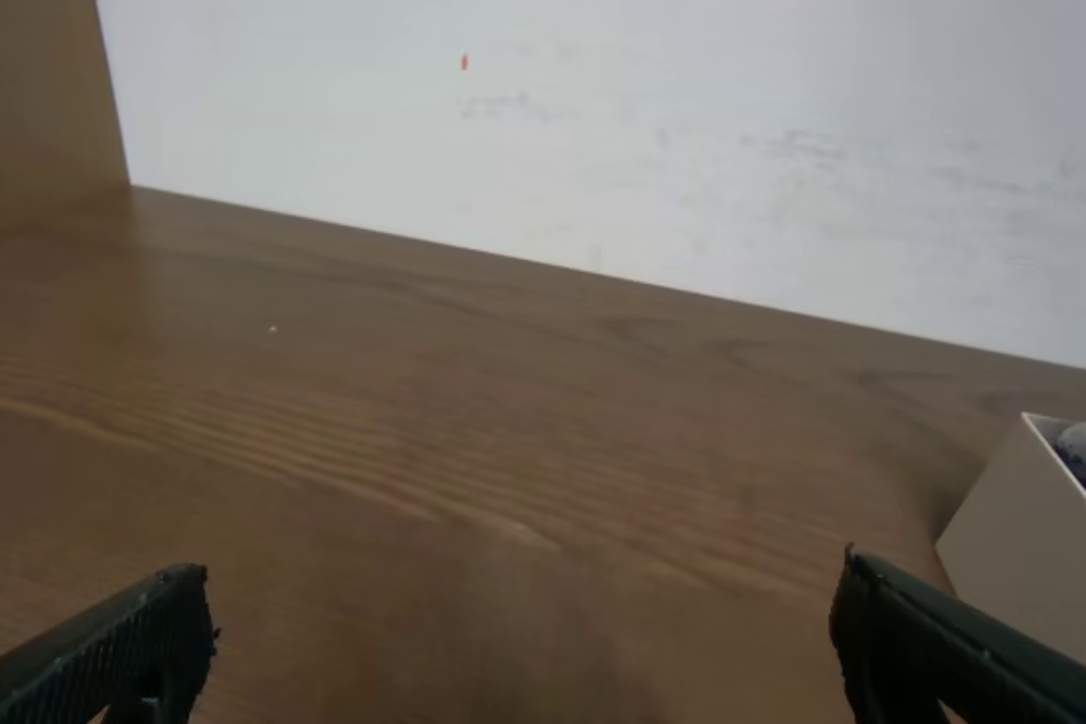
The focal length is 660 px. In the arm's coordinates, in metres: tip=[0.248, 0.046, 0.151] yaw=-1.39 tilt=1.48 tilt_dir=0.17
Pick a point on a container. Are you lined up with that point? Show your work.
Container: pixel (1050, 544)
Going straight down, the gripper lands: below the image
Gap right in the image: about 0.236 m
Gap up in the image: about 0.126 m
Image right, in the arm's axes = (cos(yaw), sin(yaw)) = (cos(-1.39), sin(-1.39)) = (0.180, -0.984)
Image up, in the arm's axes = (-sin(yaw), cos(yaw)) = (0.984, 0.180)
Move = gap right * image right + gap up * image up = 0.236 * (0.180, -0.984) + 0.126 * (0.984, 0.180) = (0.166, -0.210) m
New position = tip + move = (0.248, 0.046) + (0.166, -0.210) = (0.414, -0.164) m
Length of the move = sqrt(0.166^2 + (-0.210)^2) = 0.268 m
Lined up (within 0.02 m)? 0.268 >= 0.02, so no
